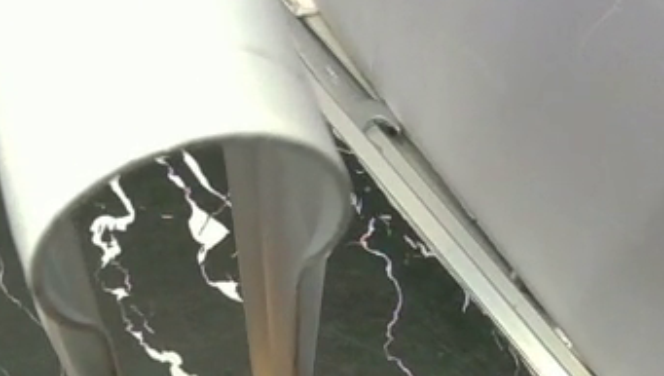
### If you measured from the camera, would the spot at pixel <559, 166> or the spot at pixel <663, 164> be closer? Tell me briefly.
The spot at pixel <663, 164> is nearer the lens.

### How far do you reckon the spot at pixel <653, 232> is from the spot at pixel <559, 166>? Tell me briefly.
roughly 4.4 centimetres

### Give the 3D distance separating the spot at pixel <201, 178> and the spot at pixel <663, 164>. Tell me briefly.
Straight line: 18.9 centimetres.

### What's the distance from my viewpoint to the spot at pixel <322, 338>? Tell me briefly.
33.8 centimetres.

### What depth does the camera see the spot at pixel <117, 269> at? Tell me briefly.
I'd estimate 34.8 centimetres.

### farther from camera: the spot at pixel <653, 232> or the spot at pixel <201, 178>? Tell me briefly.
Looks like the spot at pixel <201, 178>.

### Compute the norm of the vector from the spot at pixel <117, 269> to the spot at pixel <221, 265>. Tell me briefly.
Roughly 4.4 centimetres in a straight line.

